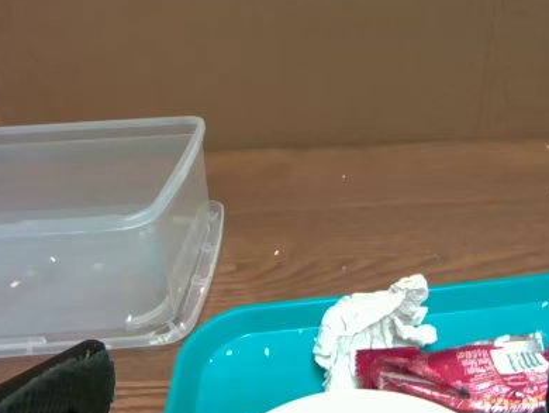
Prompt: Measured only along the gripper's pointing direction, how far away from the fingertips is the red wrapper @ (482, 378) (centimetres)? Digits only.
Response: 12.9

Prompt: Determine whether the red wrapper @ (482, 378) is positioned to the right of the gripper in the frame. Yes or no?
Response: yes

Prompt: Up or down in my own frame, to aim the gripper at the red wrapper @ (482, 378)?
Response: down

